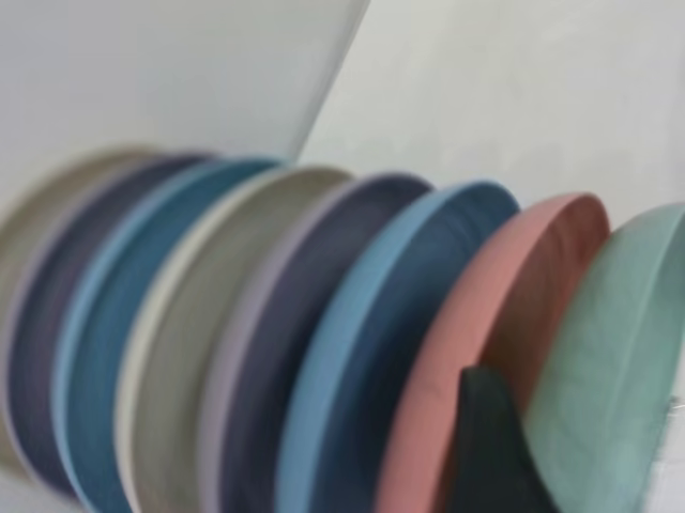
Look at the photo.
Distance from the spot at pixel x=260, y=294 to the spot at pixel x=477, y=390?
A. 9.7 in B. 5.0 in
B
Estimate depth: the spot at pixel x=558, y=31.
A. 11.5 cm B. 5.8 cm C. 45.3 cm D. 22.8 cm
C
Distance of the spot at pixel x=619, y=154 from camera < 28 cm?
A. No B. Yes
A
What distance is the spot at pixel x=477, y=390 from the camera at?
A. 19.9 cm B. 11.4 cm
B
